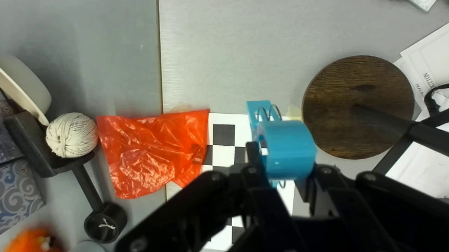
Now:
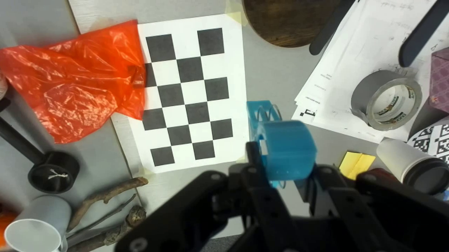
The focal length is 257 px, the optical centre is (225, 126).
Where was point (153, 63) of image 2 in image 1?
[213, 146]
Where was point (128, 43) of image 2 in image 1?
[197, 127]
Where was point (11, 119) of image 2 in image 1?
[89, 168]
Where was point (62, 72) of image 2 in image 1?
[140, 140]
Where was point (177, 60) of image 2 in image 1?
[235, 147]
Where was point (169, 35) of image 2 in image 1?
[233, 125]
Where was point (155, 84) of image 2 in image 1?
[211, 164]
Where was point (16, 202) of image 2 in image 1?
[66, 240]
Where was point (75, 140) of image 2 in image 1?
[132, 197]
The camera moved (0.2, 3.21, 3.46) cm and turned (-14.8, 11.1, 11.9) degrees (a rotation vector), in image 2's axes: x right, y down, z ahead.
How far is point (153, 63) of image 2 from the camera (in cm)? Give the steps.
In image 1: (213, 146)
Lens distortion: small
Corrected for the turn = (213, 146) rotated by (14.8, -11.1, -11.9) degrees = (159, 86)
Shift in y = 86 - 63 = 23 px
Pixels from centre = 86 - 126 = -40 px
Depth = (focal length * move down - pixels from centre * move ahead) / shift = (257 * 3.21 - (-40) * 3.46) / 23 = (824.97 - (-138.4)) / 23 = 963.37 / 23 = 41.9 cm
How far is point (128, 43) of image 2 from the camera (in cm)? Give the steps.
In image 1: (197, 127)
Lens distortion: small
Corrected for the turn = (197, 127) rotated by (14.8, -11.1, -11.9) degrees = (137, 70)
Shift in y = 70 - 43 = 27 px
Pixels from centre = 70 - 126 = -56 px
Depth = (focal length * move down - pixels from centre * move ahead) / shift = (257 * 3.21 - (-56) * 3.46) / 27 = (824.97 - (-193.76)) / 27 = 1018.73 / 27 = 37.7 cm
